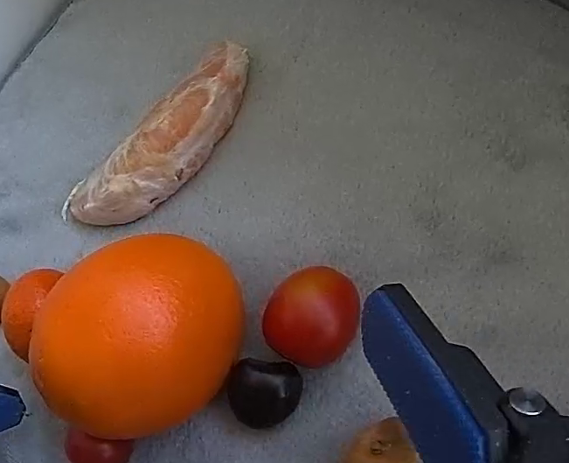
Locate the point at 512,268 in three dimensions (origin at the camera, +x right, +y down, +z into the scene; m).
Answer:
(0.078, 0.015, 0.172)

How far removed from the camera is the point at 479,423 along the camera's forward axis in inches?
3.12

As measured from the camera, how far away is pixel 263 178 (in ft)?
0.714

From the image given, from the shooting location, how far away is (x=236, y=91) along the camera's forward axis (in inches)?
8.99

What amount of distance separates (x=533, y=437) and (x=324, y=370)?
11.1 centimetres

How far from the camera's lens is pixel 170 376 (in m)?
0.154

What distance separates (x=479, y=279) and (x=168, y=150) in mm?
129

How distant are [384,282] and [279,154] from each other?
0.070m

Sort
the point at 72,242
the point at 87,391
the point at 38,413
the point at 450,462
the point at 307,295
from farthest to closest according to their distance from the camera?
the point at 72,242 > the point at 38,413 > the point at 307,295 > the point at 87,391 > the point at 450,462

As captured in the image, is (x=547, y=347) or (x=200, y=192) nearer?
(x=547, y=347)

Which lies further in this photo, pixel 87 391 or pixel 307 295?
pixel 307 295

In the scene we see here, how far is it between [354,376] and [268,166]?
91mm

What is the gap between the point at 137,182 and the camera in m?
0.213

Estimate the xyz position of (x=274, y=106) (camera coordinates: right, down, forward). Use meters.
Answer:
(-0.004, -0.053, 0.228)

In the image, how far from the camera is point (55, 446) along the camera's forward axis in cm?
19.5

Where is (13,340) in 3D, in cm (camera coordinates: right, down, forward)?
(-10.5, 4.7, 19.3)

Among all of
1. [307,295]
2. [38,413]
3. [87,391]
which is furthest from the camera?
[38,413]

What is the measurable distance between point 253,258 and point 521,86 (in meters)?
0.124

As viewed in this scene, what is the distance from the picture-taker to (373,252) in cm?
19.1

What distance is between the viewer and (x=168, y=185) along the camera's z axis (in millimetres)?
221

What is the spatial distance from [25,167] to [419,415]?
0.248 m

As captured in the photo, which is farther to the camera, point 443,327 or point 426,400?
point 443,327

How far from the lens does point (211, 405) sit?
18.9cm
